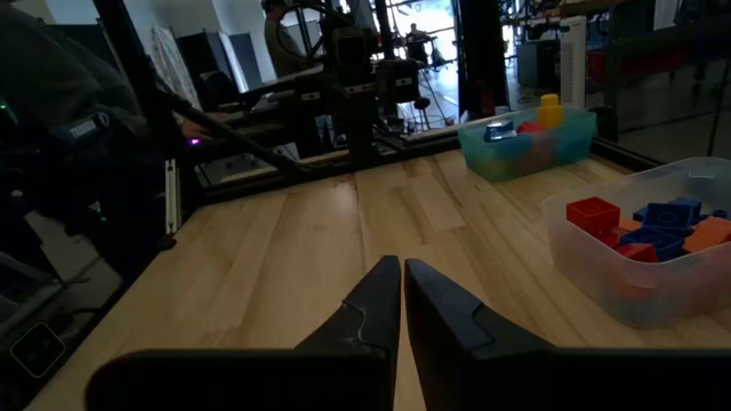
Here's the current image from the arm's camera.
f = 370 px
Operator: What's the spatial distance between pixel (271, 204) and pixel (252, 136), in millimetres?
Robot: 504 mm.
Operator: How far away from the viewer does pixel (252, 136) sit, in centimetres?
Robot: 111.9 cm.
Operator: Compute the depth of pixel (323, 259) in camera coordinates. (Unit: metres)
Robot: 0.475 m.
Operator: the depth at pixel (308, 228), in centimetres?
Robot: 56.5 cm.
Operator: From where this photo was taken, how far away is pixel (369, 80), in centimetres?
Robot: 57.0 cm.
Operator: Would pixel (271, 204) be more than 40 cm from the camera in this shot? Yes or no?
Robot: Yes.
